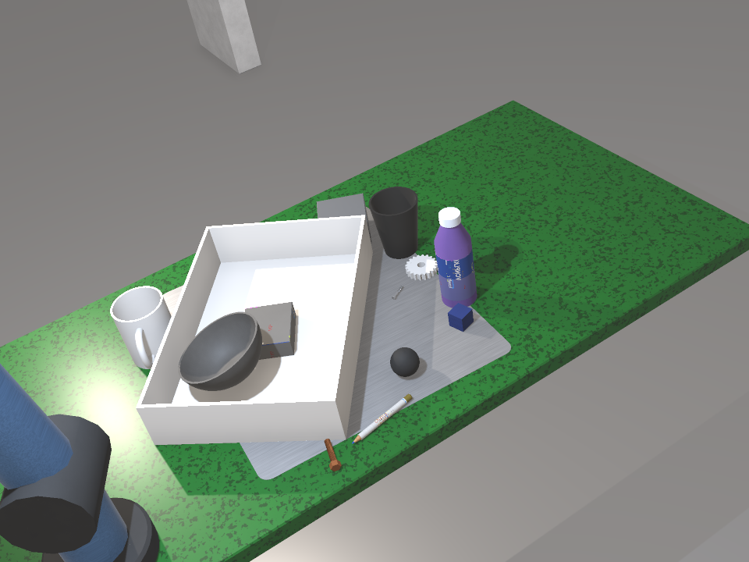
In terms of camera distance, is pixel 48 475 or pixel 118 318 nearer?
pixel 48 475

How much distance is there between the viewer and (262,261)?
139.7 cm

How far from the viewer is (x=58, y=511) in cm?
85.9

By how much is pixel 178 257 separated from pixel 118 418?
61.54 inches

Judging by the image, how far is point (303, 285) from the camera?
1334 mm

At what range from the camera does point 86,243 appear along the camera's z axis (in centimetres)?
284.0

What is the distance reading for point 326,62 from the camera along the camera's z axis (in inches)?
141.54

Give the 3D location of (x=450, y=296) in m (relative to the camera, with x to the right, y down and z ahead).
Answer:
(0.110, 0.022, 1.231)

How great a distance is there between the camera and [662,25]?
337.6cm

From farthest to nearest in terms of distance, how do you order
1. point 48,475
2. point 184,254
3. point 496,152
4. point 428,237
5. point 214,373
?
point 184,254 > point 496,152 > point 428,237 > point 214,373 > point 48,475

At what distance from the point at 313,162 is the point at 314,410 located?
6.669 ft

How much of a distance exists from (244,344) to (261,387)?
0.067 metres

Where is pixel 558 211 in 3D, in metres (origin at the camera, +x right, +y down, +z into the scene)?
(0.298, -0.113, 1.382)

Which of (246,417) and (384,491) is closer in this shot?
(246,417)

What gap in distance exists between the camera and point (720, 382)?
1989 millimetres

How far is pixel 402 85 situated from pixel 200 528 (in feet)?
8.410

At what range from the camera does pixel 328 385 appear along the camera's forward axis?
1.162 m
